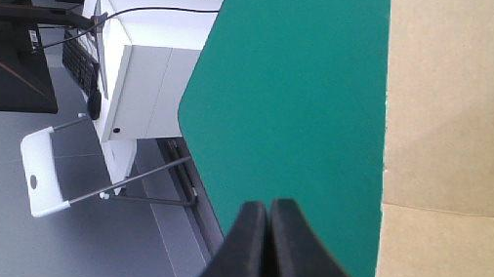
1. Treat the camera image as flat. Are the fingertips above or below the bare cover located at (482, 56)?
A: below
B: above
A: below
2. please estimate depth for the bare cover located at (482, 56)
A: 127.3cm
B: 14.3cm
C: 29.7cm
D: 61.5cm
C: 29.7cm
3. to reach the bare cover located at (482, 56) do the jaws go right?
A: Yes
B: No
A: Yes
